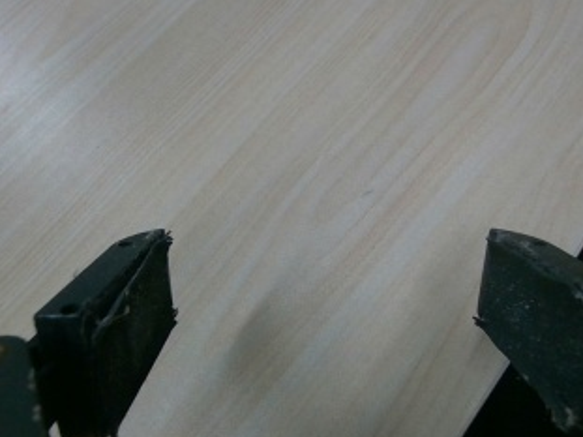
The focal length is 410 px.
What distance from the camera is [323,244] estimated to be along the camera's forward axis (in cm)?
13.3

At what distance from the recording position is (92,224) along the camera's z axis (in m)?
0.157

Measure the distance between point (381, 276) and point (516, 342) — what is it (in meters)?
0.047

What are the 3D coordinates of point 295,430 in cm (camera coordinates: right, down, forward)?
(0.1, 5.9, 11.3)

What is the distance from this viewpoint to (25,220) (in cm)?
16.6

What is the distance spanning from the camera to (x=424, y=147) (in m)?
0.140

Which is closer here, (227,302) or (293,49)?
(227,302)

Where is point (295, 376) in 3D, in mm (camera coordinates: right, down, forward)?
(1, 46, 119)

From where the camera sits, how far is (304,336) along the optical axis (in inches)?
4.84

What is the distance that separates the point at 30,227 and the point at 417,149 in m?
0.153

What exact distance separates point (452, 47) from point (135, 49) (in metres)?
0.143

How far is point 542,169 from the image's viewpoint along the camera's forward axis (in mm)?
128

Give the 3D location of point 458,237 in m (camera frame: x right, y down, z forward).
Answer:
(0.051, 0.006, 0.125)

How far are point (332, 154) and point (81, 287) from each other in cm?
9.8

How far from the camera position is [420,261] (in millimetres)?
125

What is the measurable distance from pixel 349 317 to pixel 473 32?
118 millimetres

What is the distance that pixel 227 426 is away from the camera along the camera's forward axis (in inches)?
4.61

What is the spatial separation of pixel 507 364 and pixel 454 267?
0.030 metres

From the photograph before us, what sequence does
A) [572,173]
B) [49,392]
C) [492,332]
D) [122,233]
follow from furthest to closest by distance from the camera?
[122,233] → [572,173] → [492,332] → [49,392]

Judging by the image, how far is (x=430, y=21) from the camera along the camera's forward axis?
0.533ft

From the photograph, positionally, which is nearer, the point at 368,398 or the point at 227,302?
the point at 368,398

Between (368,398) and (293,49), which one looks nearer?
(368,398)

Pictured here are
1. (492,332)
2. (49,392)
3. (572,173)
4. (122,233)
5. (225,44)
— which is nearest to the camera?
(49,392)
